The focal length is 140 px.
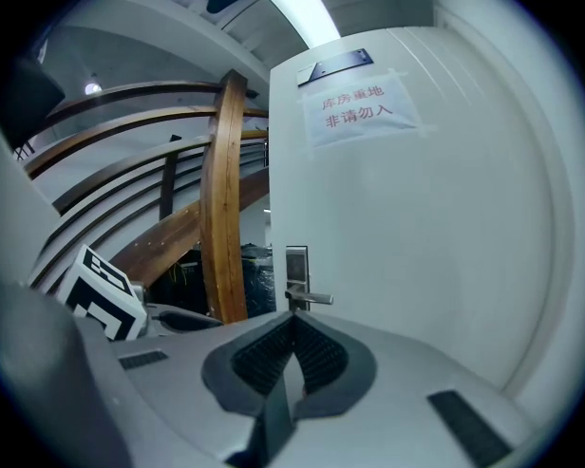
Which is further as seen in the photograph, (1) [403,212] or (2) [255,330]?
(1) [403,212]

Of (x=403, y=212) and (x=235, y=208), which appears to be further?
(x=235, y=208)

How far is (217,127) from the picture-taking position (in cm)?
60.4

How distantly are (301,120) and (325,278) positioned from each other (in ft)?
1.62

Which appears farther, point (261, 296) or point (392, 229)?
point (261, 296)

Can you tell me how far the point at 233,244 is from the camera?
0.67 meters

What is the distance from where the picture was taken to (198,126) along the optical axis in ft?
5.28

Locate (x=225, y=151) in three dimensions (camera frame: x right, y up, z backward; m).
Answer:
(-0.340, 0.421, -0.639)

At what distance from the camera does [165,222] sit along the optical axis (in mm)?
524

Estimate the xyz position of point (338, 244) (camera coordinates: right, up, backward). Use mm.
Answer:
(116, -26, -349)

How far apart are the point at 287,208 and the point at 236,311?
0.58 meters

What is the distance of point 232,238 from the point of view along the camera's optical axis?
0.66 meters

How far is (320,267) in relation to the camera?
0.38 meters

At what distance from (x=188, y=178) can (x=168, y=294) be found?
156.1cm

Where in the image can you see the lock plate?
[297, 274]

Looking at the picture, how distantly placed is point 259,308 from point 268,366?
3.894ft

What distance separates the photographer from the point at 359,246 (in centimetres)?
32.2

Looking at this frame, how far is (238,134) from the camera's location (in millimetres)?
699
